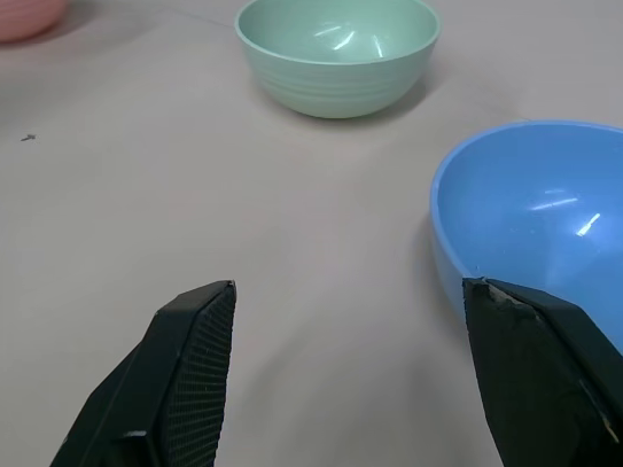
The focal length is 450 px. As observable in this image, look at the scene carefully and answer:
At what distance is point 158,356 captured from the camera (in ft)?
0.219

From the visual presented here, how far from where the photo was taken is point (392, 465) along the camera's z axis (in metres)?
0.144

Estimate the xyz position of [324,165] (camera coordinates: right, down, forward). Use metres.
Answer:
(0.008, -0.041, 0.274)

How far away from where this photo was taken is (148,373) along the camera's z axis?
0.064 metres

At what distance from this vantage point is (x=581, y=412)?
6.0cm

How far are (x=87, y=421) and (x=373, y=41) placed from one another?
332 mm

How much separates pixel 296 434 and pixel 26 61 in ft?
1.231

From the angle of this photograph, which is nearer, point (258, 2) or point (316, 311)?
point (316, 311)

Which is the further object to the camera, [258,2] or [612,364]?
[258,2]

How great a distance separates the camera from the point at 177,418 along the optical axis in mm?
64

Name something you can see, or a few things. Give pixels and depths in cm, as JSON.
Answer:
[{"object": "blue bowl", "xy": [569, 230], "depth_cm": 21.7}, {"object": "pink bowl", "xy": [2, 2], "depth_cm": 34.9}]

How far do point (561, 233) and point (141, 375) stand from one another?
211 millimetres

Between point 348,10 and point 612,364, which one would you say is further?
point 348,10

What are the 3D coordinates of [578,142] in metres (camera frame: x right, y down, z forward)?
(0.124, -0.042, 0.210)

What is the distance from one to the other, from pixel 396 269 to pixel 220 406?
14.3 centimetres

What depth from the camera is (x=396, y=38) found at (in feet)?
1.065

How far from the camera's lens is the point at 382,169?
269 mm

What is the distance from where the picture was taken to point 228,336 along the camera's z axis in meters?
0.097
